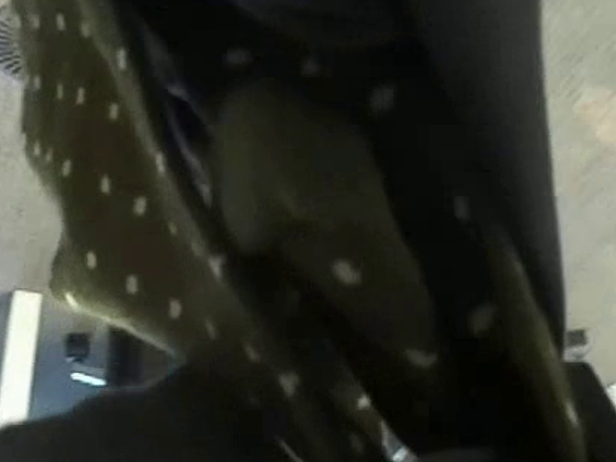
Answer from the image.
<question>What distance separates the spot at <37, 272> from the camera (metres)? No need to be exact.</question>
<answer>Approximately 2.89 metres.</answer>
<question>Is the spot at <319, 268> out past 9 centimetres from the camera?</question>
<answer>yes</answer>
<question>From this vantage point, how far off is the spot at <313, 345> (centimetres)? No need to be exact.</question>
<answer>It's roughly 15 centimetres from the lens.</answer>
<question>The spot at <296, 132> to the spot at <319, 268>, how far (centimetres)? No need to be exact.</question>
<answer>2 centimetres or so.</answer>
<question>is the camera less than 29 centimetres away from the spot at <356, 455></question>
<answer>yes</answer>
